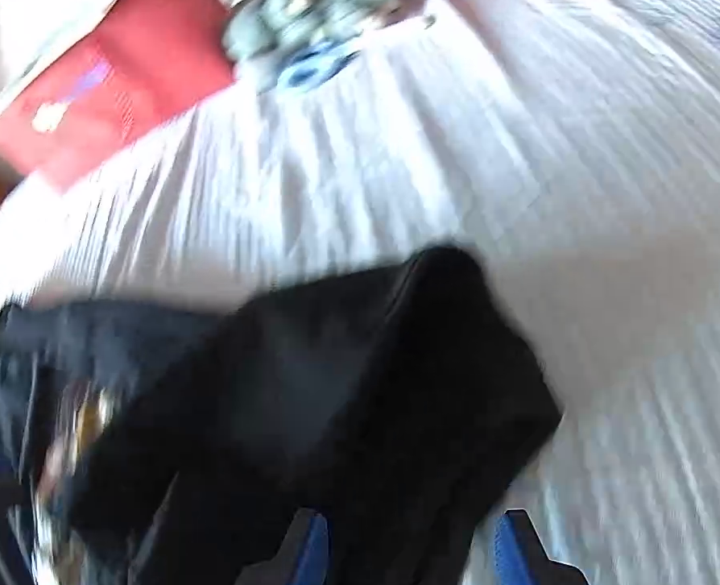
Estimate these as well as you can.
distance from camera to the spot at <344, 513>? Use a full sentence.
The photo places the spot at <344, 513> at a depth of 16.5 centimetres.
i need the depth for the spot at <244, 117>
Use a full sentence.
Seen from the camera, the spot at <244, 117> lies at a depth of 39.4 centimetres.
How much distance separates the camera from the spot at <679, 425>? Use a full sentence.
The spot at <679, 425> appears at a camera distance of 14.7 centimetres.
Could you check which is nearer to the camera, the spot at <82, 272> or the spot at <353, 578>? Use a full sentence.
The spot at <82, 272> and the spot at <353, 578> differ in depth, and the closer of them is the spot at <353, 578>.
